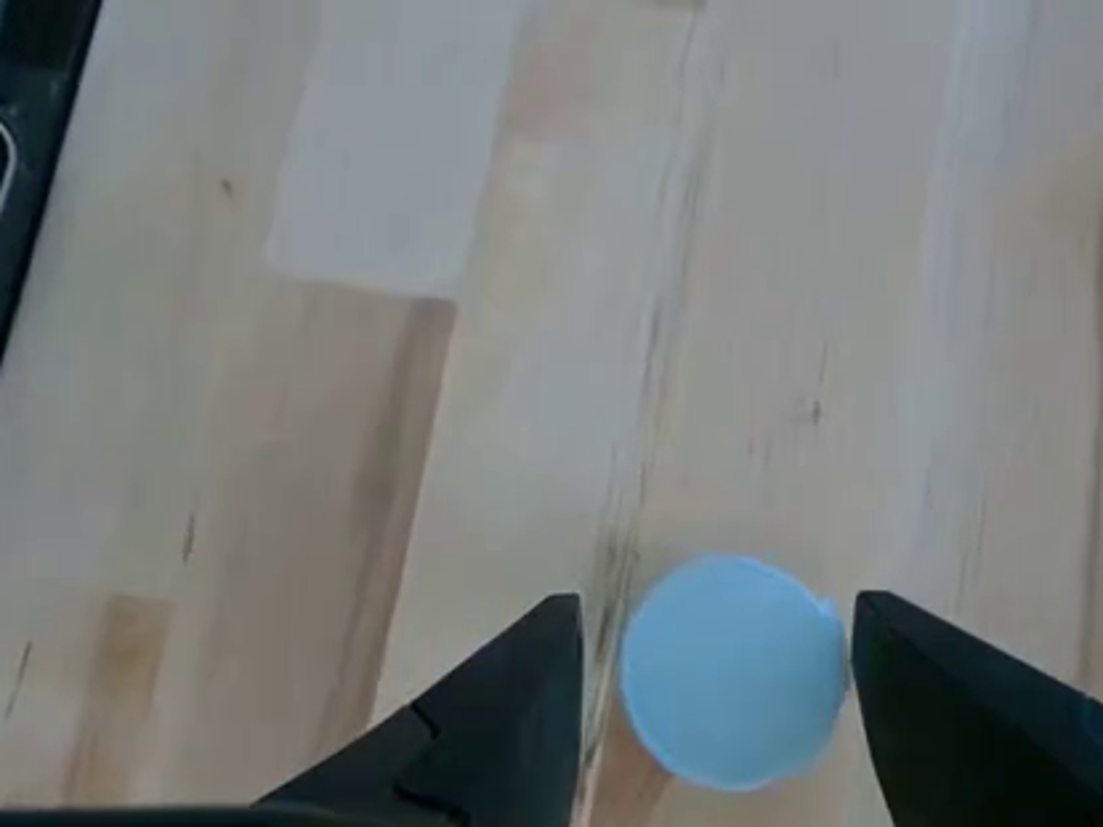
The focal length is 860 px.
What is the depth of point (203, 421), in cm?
17.2
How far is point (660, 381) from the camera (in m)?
0.167
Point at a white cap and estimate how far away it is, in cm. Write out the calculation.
Location: (737, 668)
Edges: (694, 782), (767, 565)
Size in pixels = sqrt((767 - 694)^2 + (782 - 565)^2) = 229 px
True size ≈ 2.6 cm
Distance = focal length * true size / size in pixels = 860 * 2.6 / 229 = 9.8 cm
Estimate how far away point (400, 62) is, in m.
0.181
